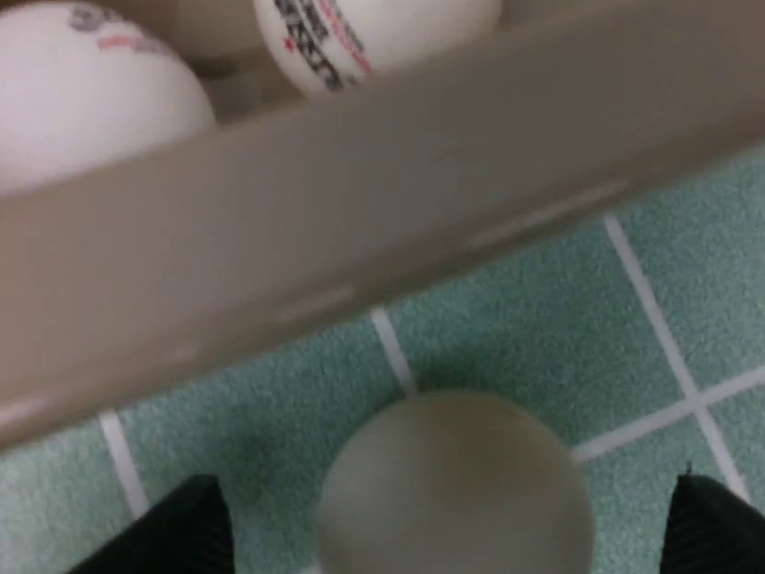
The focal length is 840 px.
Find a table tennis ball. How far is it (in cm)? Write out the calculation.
Pixel: (454, 514)
Opposite edges: (317, 522), (592, 522)
Apparent size = 592 - 317 = 275 px
Real size ≈ 4.1 cm
Depth = focal length * real size / apparent size = 840 * 4.1 / 275 = 12.5 cm
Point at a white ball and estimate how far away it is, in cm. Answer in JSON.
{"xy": [63, 92], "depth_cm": 11.1}
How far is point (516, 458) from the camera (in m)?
0.116
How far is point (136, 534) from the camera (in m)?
0.096
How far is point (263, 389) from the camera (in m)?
0.146
